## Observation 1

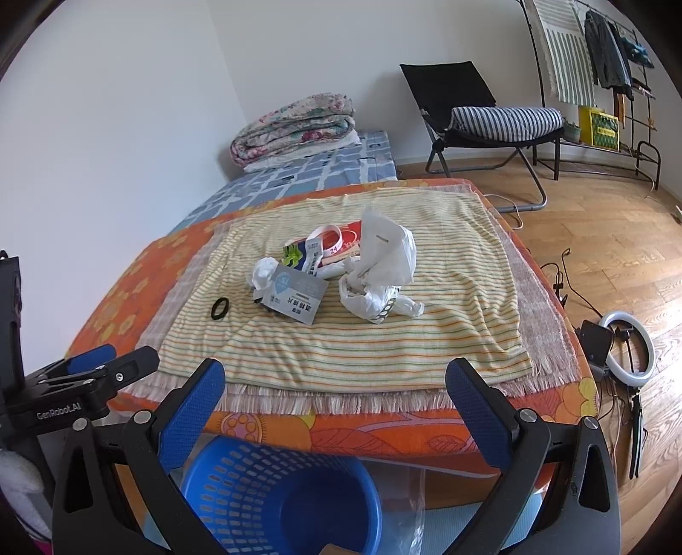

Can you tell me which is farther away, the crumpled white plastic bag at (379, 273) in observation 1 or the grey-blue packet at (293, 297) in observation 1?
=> The grey-blue packet is further away.
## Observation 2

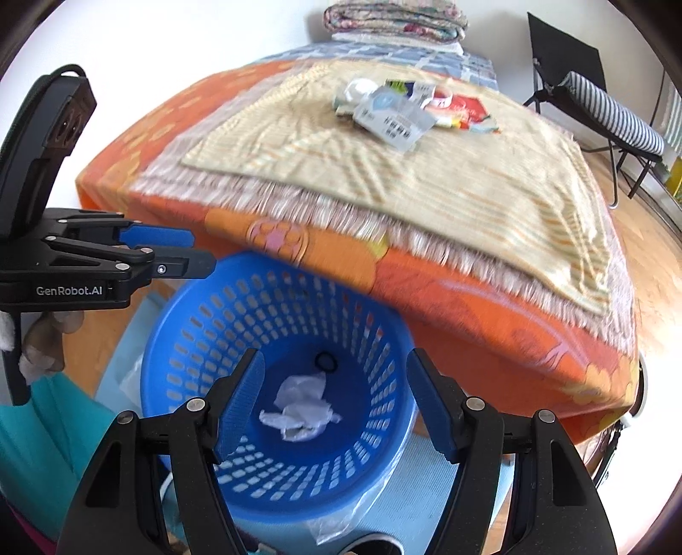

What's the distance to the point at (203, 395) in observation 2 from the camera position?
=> It's 274 millimetres away.
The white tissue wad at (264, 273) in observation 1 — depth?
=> Estimated at 347 millimetres.
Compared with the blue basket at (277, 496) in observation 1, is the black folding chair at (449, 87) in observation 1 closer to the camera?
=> No
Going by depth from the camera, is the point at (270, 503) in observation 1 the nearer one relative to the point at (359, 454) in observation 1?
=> No
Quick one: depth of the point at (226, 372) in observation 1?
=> That's 289 millimetres.
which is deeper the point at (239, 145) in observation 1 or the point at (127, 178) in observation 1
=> That's the point at (239, 145) in observation 1.
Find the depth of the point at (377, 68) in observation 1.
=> Depth: 1319 millimetres.
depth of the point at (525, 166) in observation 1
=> Estimated at 1328 millimetres.
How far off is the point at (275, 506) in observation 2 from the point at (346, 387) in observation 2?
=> roughly 249 millimetres
